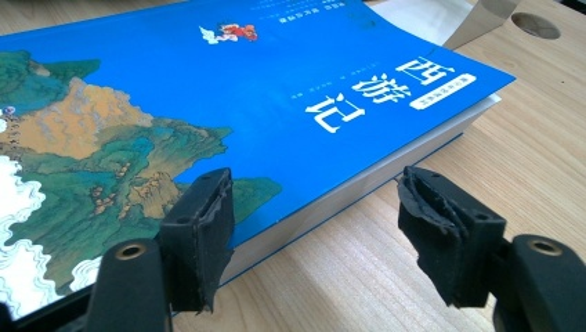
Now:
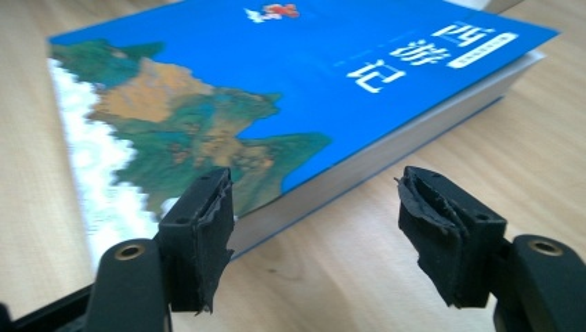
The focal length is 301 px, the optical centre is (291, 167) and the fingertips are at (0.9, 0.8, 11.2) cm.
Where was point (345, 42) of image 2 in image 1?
[305, 72]
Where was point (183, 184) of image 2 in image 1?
[103, 240]
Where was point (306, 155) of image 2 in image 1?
[251, 206]
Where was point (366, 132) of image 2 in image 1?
[322, 178]
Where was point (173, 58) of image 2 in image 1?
[108, 80]
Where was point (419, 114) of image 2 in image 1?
[381, 158]
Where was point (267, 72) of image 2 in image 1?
[217, 102]
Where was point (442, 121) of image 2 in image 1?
[403, 162]
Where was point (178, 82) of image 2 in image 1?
[112, 109]
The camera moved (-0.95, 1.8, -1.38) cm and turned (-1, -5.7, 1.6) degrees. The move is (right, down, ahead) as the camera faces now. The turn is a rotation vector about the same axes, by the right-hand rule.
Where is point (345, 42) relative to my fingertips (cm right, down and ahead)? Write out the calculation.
Same point in image 1: (305, 72)
Lens distortion: small
Without the rotation = (305, 72) rotated by (1, 5.7, -1.6) degrees = (333, 64)
Parallax in y = 64 − 42 = 22 px
Pixels from centre = 64 − 167 = -103 px
Depth = (focal length × move down − pixels from centre × move ahead) / parallax = (301 × 1.8 − (-103) × (-1.38)) / 22 = (541.8 − 142.14) / 22 = 399.66 / 22 = 18.2 cm
Right of the camera = (x − centre x) × depth / focal length = (345 − 291) × 18.2 / 301 = 3.3 cm
Down from the camera = (y − centre y) × depth / focal length = (42 − 167) × 18.2 / 301 = -7.6 cm
Offset = (right, down, depth) − fingertips = (3.3, -7.6, 18.2) − (0.9, 0.8, 11.2) = (2.4, -8.4, 7.0) cm
Would the fingertips close on that exact spot? no
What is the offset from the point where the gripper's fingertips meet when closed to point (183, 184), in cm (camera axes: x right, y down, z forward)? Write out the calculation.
Same point in image 1: (103, 240)
Lens distortion: small
Without the rotation = (103, 240) rotated by (1, 5.7, -1.6) degrees = (145, 235)
Parallax in y = 235 − 184 = 51 px
Pixels from centre = 235 − 167 = 68 px
Depth = (focal length × move down − pixels from centre × move ahead) / parallax = (301 × 1.8 − 68 × (-1.38)) / 51 = (541.8 − (-93.84)) / 51 = 635.64 / 51 = 12.5 cm
Right of the camera = (x − centre x) × depth / focal length = (183 − 291) × 12.5 / 301 = -4.5 cm
Down from the camera = (y − centre y) × depth / focal length = (184 − 167) × 12.5 / 301 = 0.7 cm
Offset = (right, down, depth) − fingertips = (-4.5, 0.7, 12.5) − (0.9, 0.8, 11.2) = (-5.4, -0.1, 1.3) cm
Would the fingertips close on that exact spot? no
